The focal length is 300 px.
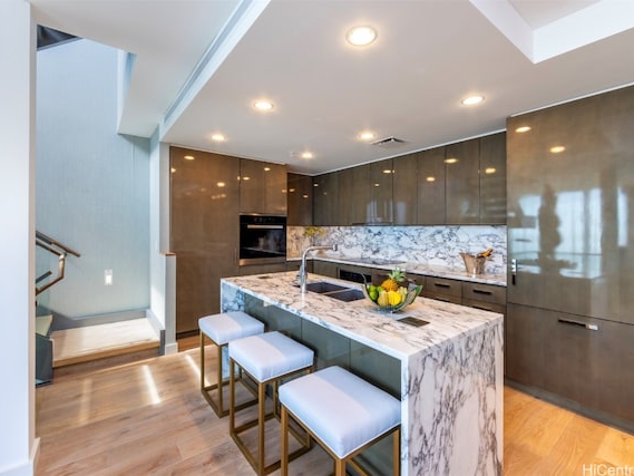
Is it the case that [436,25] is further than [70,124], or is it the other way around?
[70,124]

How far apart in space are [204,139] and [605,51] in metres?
3.20

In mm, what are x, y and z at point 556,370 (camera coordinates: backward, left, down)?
(-2260, -1819, 1006)

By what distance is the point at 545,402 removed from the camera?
7.58 feet

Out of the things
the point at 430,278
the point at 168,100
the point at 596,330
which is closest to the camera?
the point at 596,330

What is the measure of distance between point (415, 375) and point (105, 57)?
4675 mm

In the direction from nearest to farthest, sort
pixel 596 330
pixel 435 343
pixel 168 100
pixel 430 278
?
1. pixel 435 343
2. pixel 596 330
3. pixel 168 100
4. pixel 430 278

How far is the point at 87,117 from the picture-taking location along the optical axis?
345 cm

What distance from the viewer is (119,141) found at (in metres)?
3.65

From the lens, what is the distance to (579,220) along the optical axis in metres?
2.12

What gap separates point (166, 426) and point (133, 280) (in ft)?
7.49

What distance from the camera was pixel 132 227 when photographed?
147 inches

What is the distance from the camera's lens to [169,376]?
2.70 metres

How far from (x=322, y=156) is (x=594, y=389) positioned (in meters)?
3.39

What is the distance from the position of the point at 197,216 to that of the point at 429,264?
291cm

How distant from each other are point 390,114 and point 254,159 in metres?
2.14

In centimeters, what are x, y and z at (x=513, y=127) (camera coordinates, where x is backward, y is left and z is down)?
(-246, -162, -91)

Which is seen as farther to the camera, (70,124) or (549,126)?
(70,124)

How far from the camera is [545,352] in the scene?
2.31m

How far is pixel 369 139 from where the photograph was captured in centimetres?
319

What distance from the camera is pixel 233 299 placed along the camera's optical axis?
2732 mm

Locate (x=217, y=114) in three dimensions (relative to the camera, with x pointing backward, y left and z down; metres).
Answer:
(-2.48, 0.82, -1.03)
